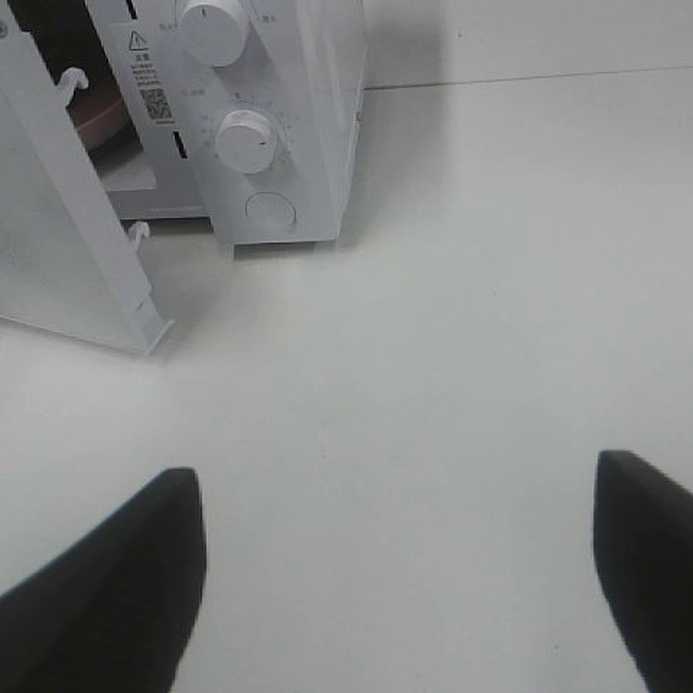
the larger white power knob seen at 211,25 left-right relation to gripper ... Left.
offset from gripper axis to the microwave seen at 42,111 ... Left: 6 inches and up: 2 inches.
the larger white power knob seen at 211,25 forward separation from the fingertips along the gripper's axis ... 13 inches.
